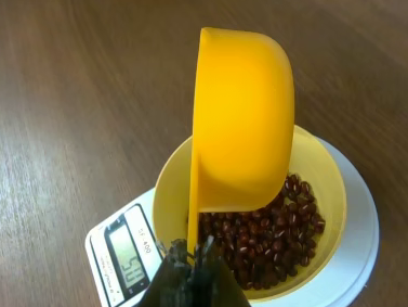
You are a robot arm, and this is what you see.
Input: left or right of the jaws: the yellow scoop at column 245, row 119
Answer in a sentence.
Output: Pretty sure it's right.
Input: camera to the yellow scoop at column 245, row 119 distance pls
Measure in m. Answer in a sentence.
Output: It's about 0.098m away.
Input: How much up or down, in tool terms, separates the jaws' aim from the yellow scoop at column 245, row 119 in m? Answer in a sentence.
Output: Move 0.033m up.
